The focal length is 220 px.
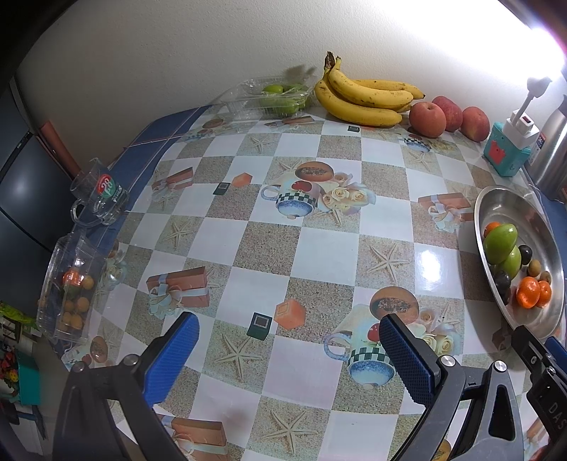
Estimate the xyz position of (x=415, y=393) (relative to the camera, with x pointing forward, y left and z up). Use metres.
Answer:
(0.062, -0.052, -0.058)

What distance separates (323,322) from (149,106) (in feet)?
2.592

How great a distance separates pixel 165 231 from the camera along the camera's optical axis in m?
0.282

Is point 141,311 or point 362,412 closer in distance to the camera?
point 362,412

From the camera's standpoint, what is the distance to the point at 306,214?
0.258 metres

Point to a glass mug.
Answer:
(101, 197)

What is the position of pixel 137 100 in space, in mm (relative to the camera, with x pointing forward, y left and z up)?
(472, 505, 503)

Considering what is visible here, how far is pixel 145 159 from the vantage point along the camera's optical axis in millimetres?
407

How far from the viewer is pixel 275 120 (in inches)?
14.74

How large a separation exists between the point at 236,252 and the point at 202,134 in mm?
316

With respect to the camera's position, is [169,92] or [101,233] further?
[169,92]

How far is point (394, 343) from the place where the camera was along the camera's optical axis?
87mm

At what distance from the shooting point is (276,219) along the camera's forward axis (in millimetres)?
261

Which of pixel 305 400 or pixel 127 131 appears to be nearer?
pixel 305 400

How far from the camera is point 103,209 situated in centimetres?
29.7

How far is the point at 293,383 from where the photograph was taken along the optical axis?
172 mm

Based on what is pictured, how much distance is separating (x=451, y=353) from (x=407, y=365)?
153mm

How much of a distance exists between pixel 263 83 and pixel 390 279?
49.6 centimetres
